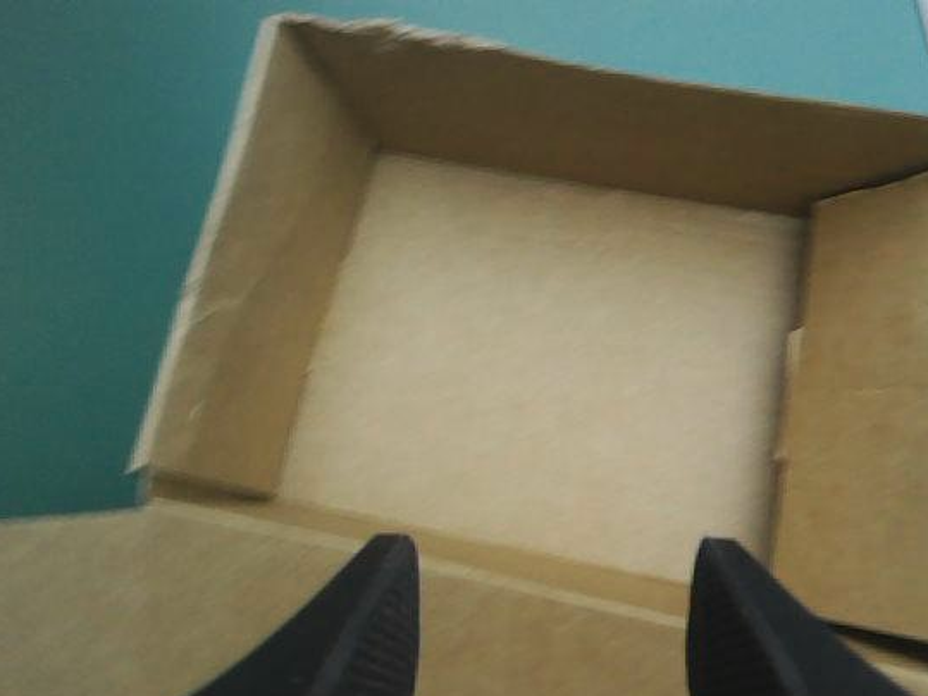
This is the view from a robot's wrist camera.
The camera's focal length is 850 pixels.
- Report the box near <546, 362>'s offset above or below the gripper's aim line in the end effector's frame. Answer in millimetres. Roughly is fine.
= 60 down
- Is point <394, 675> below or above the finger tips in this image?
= below
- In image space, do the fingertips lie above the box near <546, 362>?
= no
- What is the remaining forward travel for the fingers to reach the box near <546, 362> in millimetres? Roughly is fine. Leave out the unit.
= 262
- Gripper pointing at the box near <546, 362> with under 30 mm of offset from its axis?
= no
